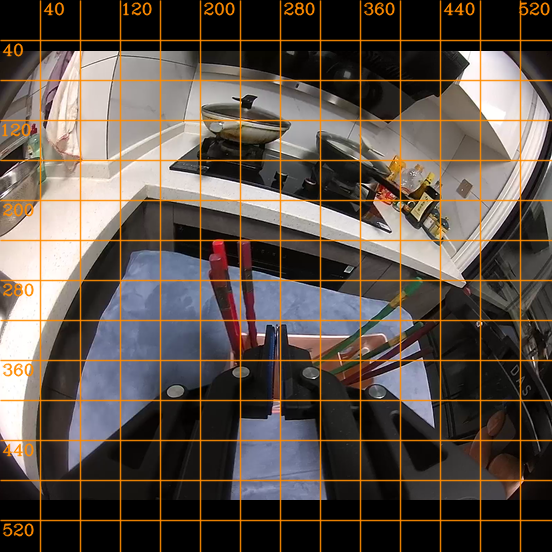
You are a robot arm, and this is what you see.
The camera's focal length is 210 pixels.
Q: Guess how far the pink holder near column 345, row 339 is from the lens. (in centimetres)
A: 22.4 cm
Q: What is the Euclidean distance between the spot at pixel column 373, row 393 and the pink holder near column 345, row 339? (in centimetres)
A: 16.7 cm
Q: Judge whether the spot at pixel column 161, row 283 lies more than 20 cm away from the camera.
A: Yep
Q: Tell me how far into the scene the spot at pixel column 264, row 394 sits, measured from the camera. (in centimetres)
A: 7.2 cm
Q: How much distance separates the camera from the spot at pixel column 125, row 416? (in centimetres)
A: 18.9 cm
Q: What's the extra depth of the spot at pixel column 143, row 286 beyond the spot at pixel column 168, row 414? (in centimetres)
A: 27.4 cm
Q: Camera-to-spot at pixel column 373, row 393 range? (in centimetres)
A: 6.5 cm
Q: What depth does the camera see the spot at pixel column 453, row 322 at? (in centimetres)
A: 81.0 cm
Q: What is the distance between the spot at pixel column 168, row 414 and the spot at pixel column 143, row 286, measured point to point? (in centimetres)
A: 34.0 cm
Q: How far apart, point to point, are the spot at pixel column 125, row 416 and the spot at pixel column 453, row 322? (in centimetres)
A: 130.4 cm
